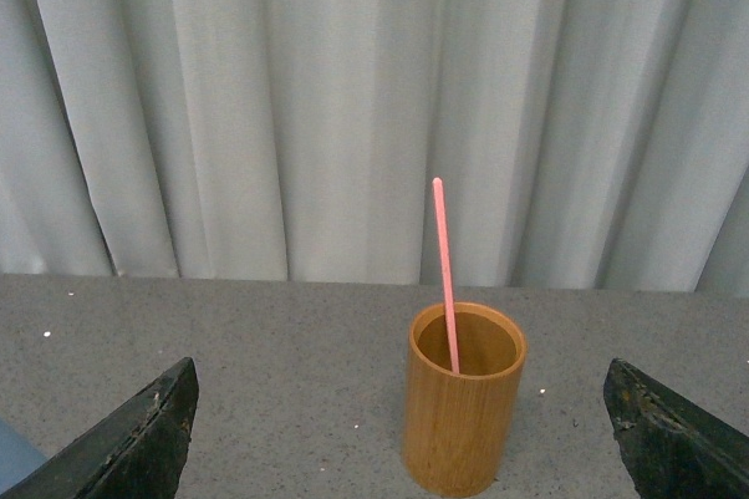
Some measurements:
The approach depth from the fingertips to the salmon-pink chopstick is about 26.6 cm.
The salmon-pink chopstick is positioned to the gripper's right.
